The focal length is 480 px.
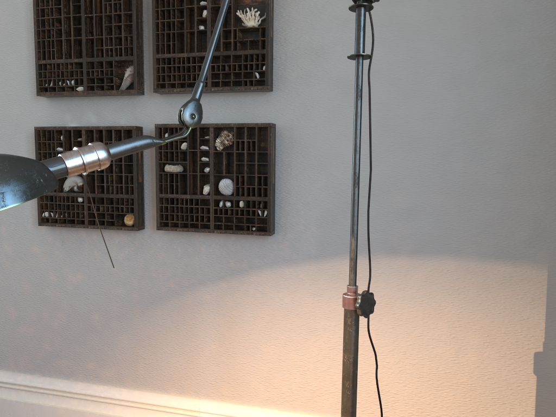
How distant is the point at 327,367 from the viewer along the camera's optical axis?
181 cm

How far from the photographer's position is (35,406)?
2088mm

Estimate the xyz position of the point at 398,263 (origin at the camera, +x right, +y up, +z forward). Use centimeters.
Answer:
(43, -21, 173)

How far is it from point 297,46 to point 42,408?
1.85 m

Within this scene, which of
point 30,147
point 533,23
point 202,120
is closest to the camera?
point 533,23

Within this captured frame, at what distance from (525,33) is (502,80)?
0.54 feet

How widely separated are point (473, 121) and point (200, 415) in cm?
151

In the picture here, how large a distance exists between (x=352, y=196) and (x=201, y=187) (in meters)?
0.99

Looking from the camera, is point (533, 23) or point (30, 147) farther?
point (30, 147)

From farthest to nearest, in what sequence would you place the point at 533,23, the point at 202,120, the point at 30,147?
the point at 30,147, the point at 202,120, the point at 533,23

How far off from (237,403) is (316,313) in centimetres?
49

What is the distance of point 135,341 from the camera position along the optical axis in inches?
78.8

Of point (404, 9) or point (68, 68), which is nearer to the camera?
point (404, 9)

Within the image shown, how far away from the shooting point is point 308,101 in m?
1.78

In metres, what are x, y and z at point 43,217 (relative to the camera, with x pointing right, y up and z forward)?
(-0.98, -0.05, 2.02)

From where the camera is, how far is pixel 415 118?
1.69m

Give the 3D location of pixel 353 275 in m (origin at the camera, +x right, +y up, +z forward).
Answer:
(0.15, -0.14, 0.98)

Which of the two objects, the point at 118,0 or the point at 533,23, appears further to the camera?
the point at 118,0

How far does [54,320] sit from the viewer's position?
82.5 inches

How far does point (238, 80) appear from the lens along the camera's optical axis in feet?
5.87

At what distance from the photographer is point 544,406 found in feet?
5.34

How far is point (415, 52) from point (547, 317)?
39.6 inches

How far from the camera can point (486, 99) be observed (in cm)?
163
